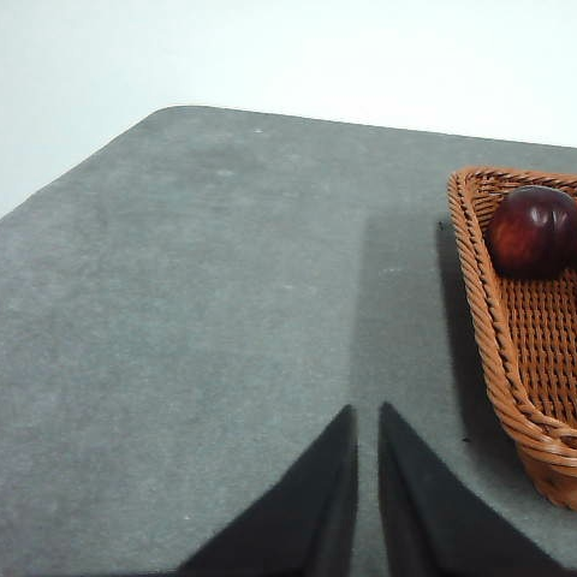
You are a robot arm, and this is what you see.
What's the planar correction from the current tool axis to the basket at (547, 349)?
right 0.105 m and down 0.076 m

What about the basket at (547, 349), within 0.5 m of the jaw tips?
yes

